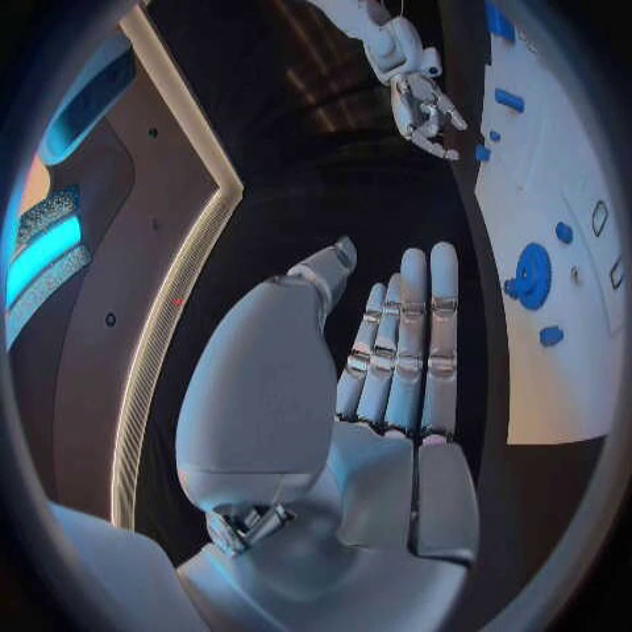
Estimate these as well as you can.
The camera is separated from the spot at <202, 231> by 129 centimeters.
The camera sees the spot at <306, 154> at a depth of 124 centimeters.
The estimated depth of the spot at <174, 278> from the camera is 113 centimeters.
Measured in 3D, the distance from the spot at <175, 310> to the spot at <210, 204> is 84 centimeters.
